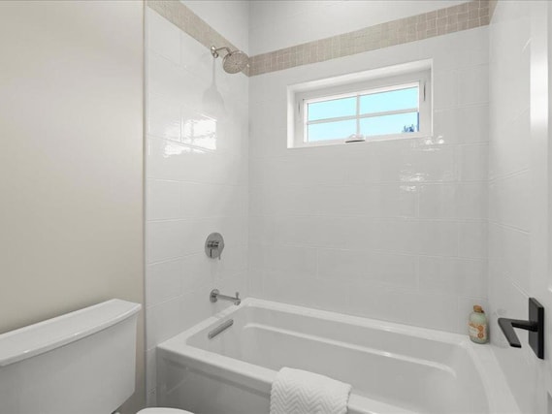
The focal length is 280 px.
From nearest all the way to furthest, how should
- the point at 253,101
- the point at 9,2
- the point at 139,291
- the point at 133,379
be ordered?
the point at 9,2 < the point at 133,379 < the point at 139,291 < the point at 253,101

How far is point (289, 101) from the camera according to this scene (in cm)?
194

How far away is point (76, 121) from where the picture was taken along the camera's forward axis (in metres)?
1.07

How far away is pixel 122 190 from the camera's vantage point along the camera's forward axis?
1.24 metres

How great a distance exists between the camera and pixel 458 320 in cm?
148

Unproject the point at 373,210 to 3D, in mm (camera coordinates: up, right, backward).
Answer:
(-23, 579, -1663)

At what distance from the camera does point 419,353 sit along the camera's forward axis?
1.48 metres

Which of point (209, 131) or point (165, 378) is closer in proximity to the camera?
point (165, 378)

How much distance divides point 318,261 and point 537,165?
4.39ft

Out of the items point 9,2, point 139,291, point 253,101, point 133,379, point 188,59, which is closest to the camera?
point 9,2

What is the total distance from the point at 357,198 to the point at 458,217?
538mm

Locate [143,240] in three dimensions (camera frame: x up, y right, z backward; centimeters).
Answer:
(-16, -61, -133)

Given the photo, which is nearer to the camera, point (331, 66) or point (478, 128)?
point (478, 128)

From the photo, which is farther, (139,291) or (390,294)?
(390,294)

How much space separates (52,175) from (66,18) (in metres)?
0.57

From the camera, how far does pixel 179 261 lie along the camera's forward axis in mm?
1514

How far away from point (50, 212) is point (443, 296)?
182cm

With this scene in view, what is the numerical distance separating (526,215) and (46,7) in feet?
5.62

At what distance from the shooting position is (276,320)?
1867 mm

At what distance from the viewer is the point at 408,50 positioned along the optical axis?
1578 millimetres

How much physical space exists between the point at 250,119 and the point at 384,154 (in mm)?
979

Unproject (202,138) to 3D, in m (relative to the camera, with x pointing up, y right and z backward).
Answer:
(0.40, -0.42, -1.65)

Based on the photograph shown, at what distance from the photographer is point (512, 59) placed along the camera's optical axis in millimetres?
1012
